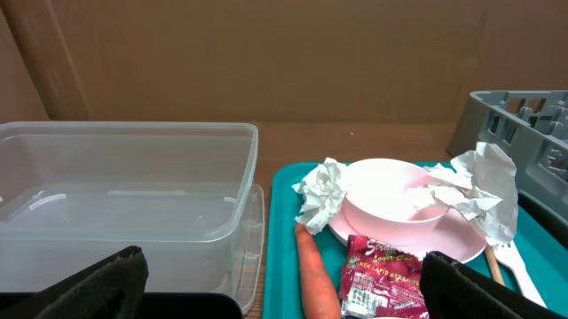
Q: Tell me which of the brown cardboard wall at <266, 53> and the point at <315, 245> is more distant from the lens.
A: brown cardboard wall at <266, 53>
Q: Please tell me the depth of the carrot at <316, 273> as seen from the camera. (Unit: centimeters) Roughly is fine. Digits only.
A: 25
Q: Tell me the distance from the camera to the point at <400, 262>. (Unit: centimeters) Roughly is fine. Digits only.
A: 25
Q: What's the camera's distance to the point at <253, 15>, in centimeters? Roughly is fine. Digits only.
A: 51
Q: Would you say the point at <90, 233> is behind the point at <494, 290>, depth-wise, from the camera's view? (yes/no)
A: Yes.
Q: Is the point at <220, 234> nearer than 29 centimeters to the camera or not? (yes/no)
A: Yes.
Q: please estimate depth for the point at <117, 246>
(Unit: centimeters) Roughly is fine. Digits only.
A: 20
